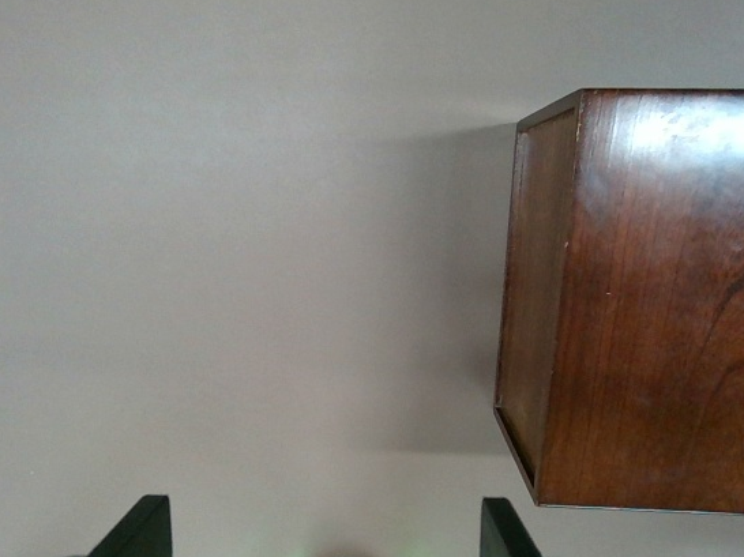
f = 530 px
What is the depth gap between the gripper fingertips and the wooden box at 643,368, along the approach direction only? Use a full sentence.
Projected onto the approach axis, the distance from the fingertips to the wooden box at 643,368 comes to 26 centimetres.

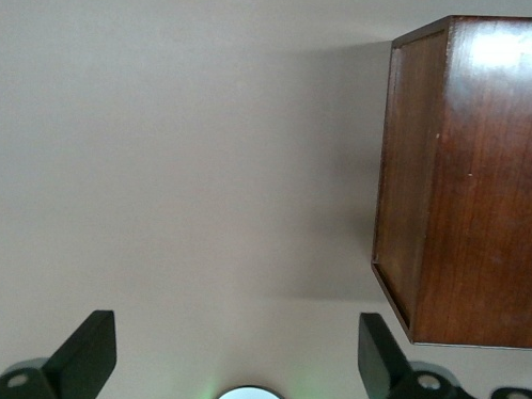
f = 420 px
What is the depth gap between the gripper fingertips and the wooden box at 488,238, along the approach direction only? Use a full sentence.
Projected onto the approach axis, the distance from the fingertips to the wooden box at 488,238 comes to 26 centimetres.

